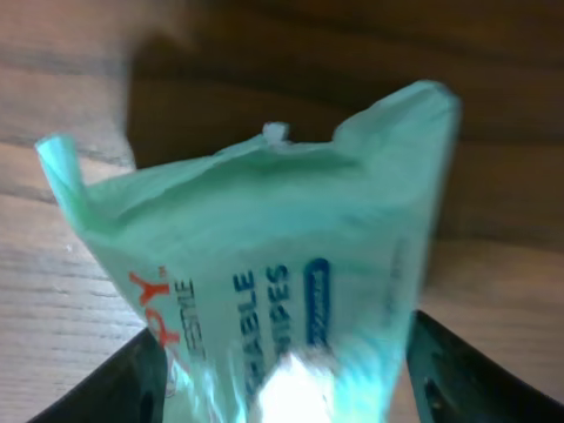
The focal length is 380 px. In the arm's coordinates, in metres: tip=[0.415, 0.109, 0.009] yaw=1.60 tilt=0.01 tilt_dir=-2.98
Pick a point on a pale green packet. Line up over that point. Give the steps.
Pale green packet: at (257, 241)
Spot straight below the gripper: (273, 349)
Error right in the image ~ -0.003 m
Error up in the image ~ 0.032 m
Image right, in the arm's axes = (cos(yaw), sin(yaw)) = (cos(1.60), sin(1.60)) = (-0.029, 1.000)
Image up, in the arm's axes = (-sin(yaw), cos(yaw)) = (-1.000, -0.029)
Move = error right * image right + error up * image up = -0.003 * (-0.029, 1.000) + 0.032 * (-1.000, -0.029) = (-0.032, -0.004) m
Goal = tip + move = (0.415, 0.109) + (-0.032, -0.004) = (0.383, 0.105) m
Length of the move = sqrt((-0.032)**2 + (-0.004)**2) = 0.032 m
Lined up already (within 0.02 m)? 0.032 >= 0.02, so no
